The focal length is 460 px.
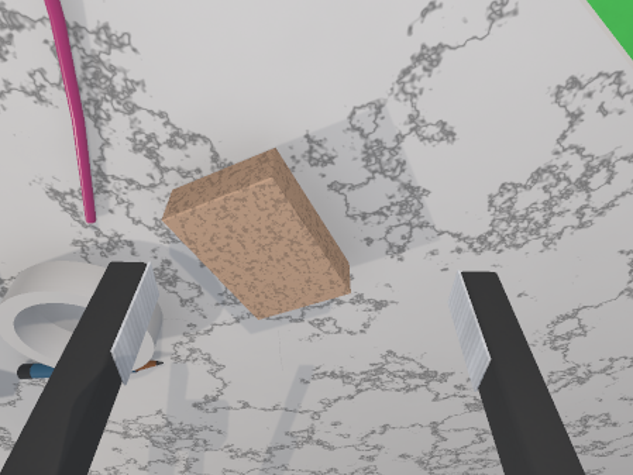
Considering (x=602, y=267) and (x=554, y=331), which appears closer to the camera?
(x=602, y=267)

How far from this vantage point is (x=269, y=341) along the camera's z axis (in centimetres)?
35.0

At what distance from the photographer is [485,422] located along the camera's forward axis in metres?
0.45

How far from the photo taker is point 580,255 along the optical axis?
281mm

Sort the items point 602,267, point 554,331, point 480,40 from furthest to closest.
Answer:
point 554,331, point 602,267, point 480,40

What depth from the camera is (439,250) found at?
0.913 ft

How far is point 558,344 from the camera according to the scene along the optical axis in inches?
13.83

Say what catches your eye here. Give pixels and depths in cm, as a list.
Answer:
- box (260, 236): 23.5 cm

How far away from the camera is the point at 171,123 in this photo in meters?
0.22

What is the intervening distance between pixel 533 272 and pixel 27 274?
0.32 metres

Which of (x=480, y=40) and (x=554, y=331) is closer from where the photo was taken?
(x=480, y=40)

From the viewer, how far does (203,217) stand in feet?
0.74

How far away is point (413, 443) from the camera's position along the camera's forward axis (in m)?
0.49

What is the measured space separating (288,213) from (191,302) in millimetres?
130

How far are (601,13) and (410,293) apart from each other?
1019mm

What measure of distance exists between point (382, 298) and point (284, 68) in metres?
0.17

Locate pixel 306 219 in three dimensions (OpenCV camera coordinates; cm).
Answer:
(-0.5, -0.9, 23.6)

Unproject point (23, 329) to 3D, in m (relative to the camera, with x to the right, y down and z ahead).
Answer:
(-0.195, 0.061, 0.308)
